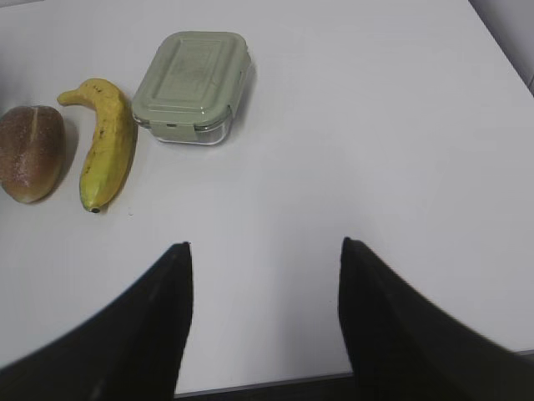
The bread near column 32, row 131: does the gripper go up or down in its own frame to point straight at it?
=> down
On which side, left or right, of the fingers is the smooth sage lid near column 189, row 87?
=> left
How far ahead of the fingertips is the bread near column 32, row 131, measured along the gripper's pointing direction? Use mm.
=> 301 mm
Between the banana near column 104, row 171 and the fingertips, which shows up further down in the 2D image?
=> the fingertips
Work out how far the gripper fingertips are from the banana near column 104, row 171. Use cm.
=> 32.6 cm
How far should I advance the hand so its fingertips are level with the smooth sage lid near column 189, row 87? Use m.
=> 0.325 m
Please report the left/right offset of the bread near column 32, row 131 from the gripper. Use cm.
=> 22.5 cm to the left
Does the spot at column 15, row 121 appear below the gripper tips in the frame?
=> no
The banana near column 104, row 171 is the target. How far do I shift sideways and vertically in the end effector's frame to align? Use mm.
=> 152 mm to the left; 82 mm down
